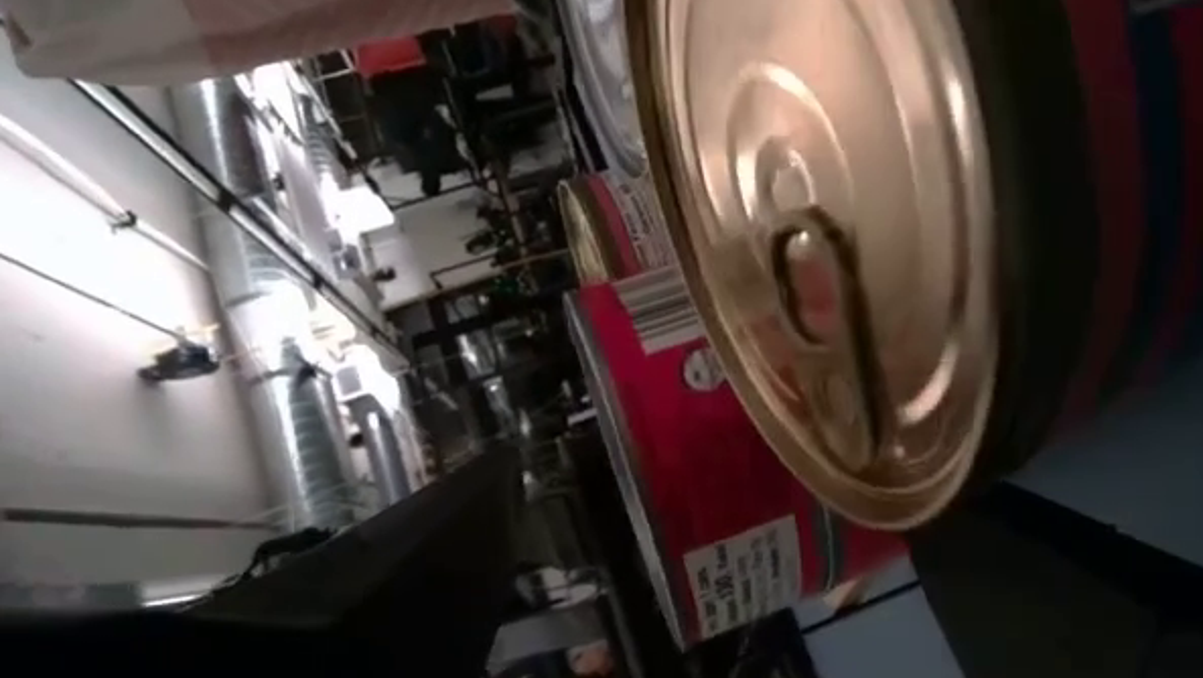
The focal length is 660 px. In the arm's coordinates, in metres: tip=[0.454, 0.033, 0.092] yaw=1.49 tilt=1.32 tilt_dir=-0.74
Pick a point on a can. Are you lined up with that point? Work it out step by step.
Can: pixel (745, 547)
Where the gripper would land if it went straight down: (768, 447)
Offset right in the image ~ 0.013 m (measured in the arm's xy plane; from this camera angle, the point appears left of the landing spot)
Offset up in the image ~ -0.010 m
Image right, in the arm's axes = (cos(yaw), sin(yaw)) = (cos(1.49), sin(1.49)) = (0.081, 0.997)
Image up, in the arm's axes = (-sin(yaw), cos(yaw)) = (-0.997, 0.081)
Move = offset right * image right + offset up * image up = 0.013 * (0.081, 0.997) + (-0.010) * (-0.997, 0.081) = (0.011, 0.012) m
Goal = tip + move = (0.454, 0.033) + (0.011, 0.012) = (0.465, 0.045) m
Length of the move = sqrt(0.011**2 + 0.012**2) = 0.016 m
Lined up (within 0.02 m)? 0.016 < 0.02, so yes
